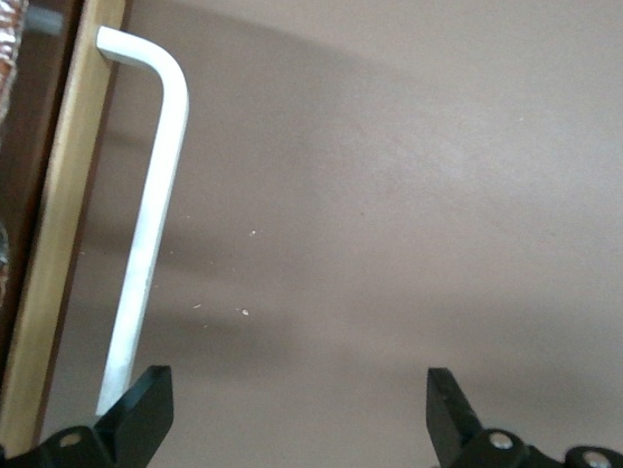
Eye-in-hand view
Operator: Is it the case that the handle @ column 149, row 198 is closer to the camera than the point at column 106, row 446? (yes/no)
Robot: no
